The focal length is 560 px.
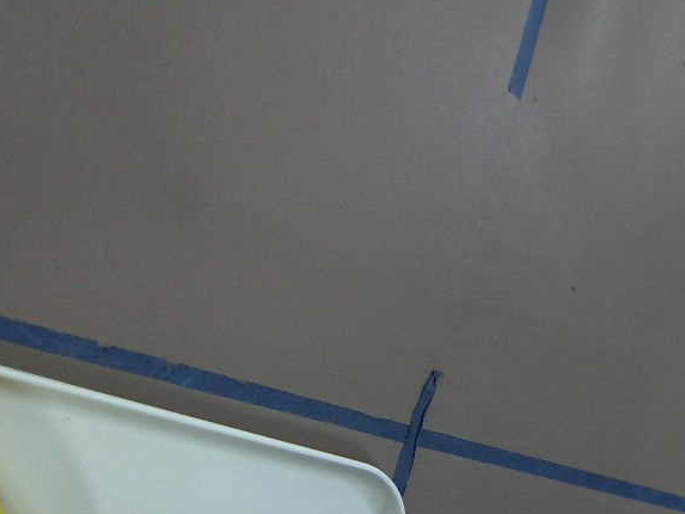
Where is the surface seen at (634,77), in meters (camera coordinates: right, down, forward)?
(0.190, -0.117, 0.359)

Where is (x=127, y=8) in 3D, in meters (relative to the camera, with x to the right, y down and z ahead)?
(-0.100, -0.115, 0.263)

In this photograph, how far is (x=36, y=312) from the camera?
24.7 cm

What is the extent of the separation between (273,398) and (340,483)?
5.8 centimetres

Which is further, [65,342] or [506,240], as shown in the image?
[506,240]

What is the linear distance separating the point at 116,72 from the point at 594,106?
27.7cm

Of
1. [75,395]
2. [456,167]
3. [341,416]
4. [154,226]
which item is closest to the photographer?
[75,395]

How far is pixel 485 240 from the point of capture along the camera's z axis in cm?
32.0

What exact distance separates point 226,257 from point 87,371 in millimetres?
80

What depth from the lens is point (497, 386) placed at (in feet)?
1.050

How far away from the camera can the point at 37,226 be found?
248mm

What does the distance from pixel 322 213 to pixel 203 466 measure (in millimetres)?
137

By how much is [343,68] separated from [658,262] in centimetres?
24.1

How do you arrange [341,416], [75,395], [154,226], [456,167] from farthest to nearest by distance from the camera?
[456,167] → [341,416] → [154,226] → [75,395]

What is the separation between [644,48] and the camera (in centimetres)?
36.2

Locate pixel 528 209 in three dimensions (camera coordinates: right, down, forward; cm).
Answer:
(11.1, -2.8, 33.0)

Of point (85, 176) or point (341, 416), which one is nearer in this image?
point (85, 176)

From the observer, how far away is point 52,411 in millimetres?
246

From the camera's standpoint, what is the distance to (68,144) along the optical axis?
0.831 ft

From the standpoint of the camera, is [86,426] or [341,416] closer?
[86,426]

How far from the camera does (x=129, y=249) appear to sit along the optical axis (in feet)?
0.853

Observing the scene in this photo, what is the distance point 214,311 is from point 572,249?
0.217m

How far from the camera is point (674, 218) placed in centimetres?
36.8
